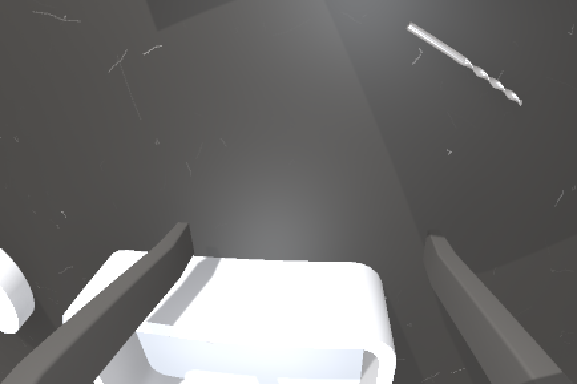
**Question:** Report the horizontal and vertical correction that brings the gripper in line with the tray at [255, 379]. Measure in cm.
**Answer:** Left 3.2cm and down 9.7cm.

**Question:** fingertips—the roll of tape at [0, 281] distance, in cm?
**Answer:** 18.1cm.

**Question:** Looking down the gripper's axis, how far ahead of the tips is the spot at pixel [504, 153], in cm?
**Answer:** 1.4cm.

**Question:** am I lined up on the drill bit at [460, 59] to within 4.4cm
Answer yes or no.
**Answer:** No.

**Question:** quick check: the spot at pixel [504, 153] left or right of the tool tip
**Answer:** Right.

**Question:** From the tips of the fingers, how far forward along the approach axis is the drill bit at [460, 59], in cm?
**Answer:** 1.1cm.

